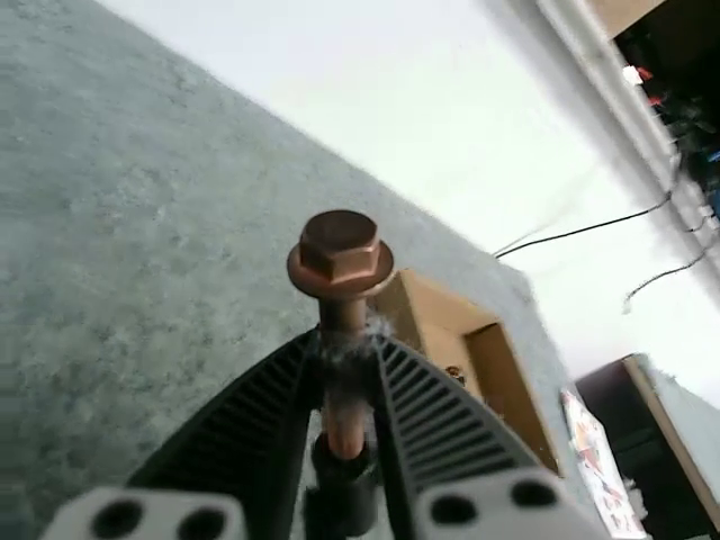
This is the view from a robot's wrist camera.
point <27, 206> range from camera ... 9.4 inches
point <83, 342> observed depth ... 8.7 inches
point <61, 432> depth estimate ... 7.6 inches
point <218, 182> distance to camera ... 14.1 inches
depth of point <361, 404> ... 4.9 inches
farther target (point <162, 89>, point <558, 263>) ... point <558, 263>
